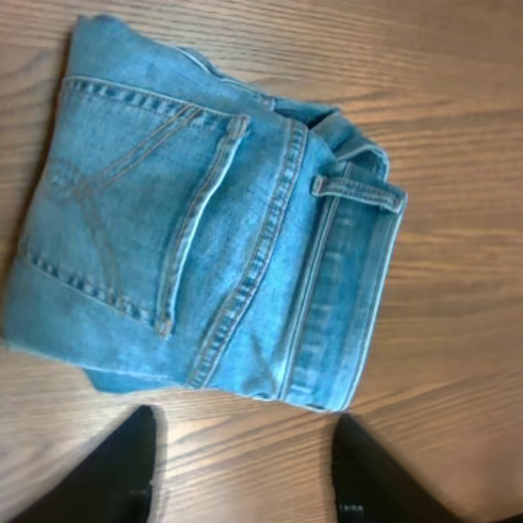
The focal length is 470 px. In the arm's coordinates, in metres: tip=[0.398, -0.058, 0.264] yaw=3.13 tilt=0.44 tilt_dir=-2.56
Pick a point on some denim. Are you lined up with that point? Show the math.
Denim: at (202, 262)
Going straight down, the gripper lands at: (122, 253)
Gap right in the image ≈ 0.039 m
Gap up in the image ≈ -0.003 m
Image right, in the arm's axes = (cos(yaw), sin(yaw)) = (cos(3.13), sin(3.13)) = (-1.000, 0.012)
Image up, in the arm's axes = (-sin(yaw), cos(yaw)) = (-0.012, -1.000)
Move = gap right * image right + gap up * image up = 0.039 * (-1.000, 0.012) + (-0.003) * (-0.012, -1.000) = (-0.039, 0.003) m
New position = tip + move = (0.398, -0.058) + (-0.039, 0.003) = (0.359, -0.055) m
Distance to move = sqrt((-0.039)^2 + 0.003^2) = 0.039 m
Lined up (within 0.02 m)? 0.039 >= 0.02, so no
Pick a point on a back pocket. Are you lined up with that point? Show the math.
Back pocket: at (144, 146)
Going straight down, the gripper lands at: (122, 253)
Gap right in the image ≈ 0.015 m
Gap up in the image ≈ 0.060 m
Image right, in the arm's axes = (cos(yaw), sin(yaw)) = (cos(3.13), sin(3.13)) = (-1.000, 0.012)
Image up, in the arm's axes = (-sin(yaw), cos(yaw)) = (-0.012, -1.000)
Move = gap right * image right + gap up * image up = 0.015 * (-1.000, 0.012) + 0.060 * (-0.012, -1.000) = (-0.016, -0.060) m
New position = tip + move = (0.398, -0.058) + (-0.016, -0.060) = (0.382, -0.118) m
Distance to move = sqrt((-0.016)^2 + (-0.060)^2) = 0.062 m
Lined up (within 0.02 m)? 0.062 >= 0.02, so no
